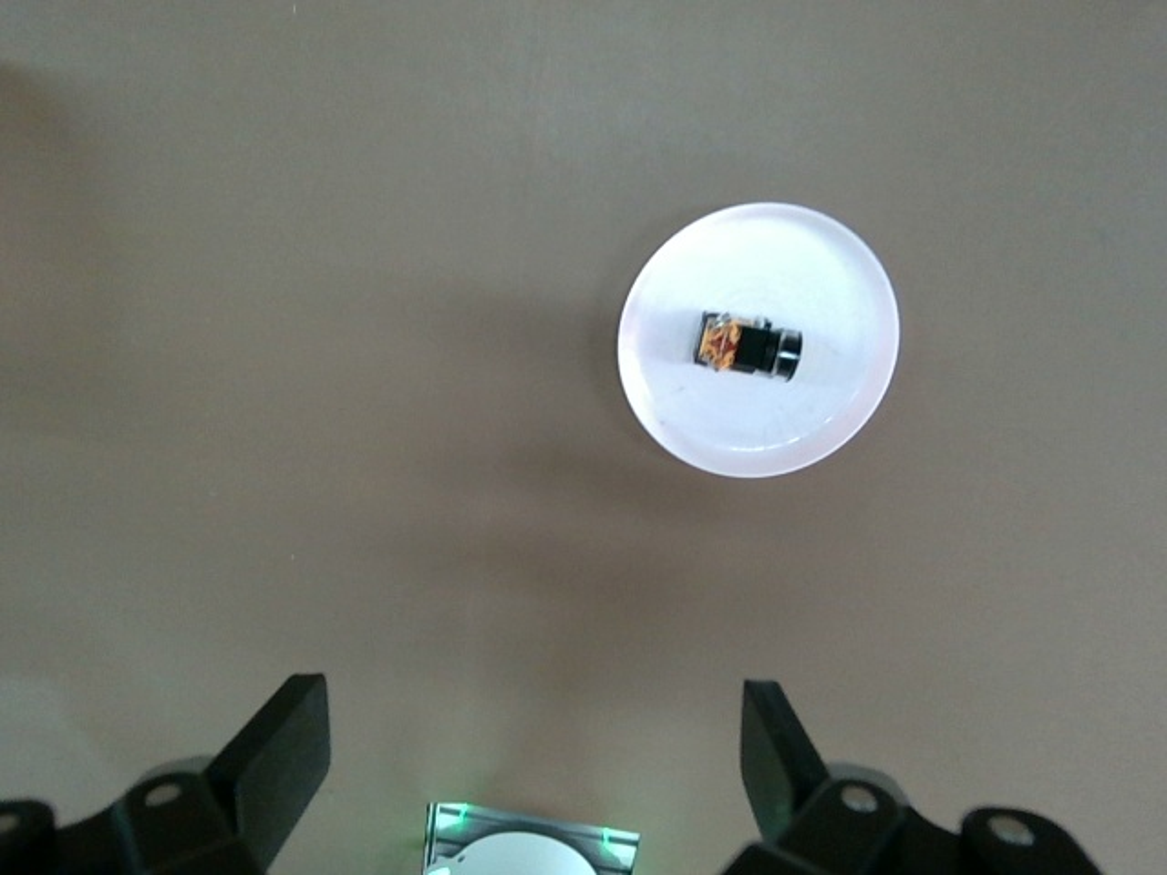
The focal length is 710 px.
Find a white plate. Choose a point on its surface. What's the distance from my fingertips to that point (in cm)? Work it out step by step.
Where the fingertips would meet: pixel (541, 697), depth ≈ 16.4 cm
White plate: pixel (779, 263), depth ≈ 46.4 cm
Forward = object depth − fingertip depth = 46.4 − 16.4 = 30.0 cm
Right of the fingertips ≈ 13.7 cm
Down from the fingertips ≈ -17.6 cm
Straight-line distance = √(forward² + right² + down²) = √(30.0² + 13.7² + (-17.6)²) = 37.4 cm
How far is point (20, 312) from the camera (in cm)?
51.5
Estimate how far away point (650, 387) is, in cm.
49.6
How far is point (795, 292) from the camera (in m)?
0.470
